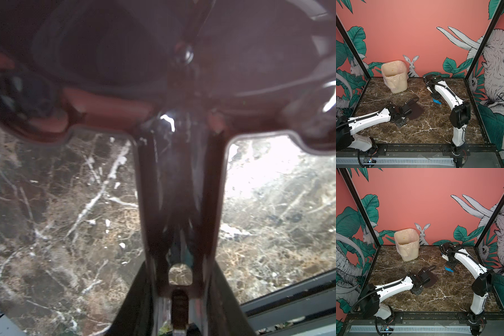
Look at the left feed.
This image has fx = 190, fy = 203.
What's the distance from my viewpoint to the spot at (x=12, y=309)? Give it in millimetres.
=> Approx. 352 mm
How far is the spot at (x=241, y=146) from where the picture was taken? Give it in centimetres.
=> Approx. 15.2 cm
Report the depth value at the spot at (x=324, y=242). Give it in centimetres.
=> Approx. 16.1 cm
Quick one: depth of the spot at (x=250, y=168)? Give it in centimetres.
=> Approx. 15.6 cm
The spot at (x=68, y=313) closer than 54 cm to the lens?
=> Yes
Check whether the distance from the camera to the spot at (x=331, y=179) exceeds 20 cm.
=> No
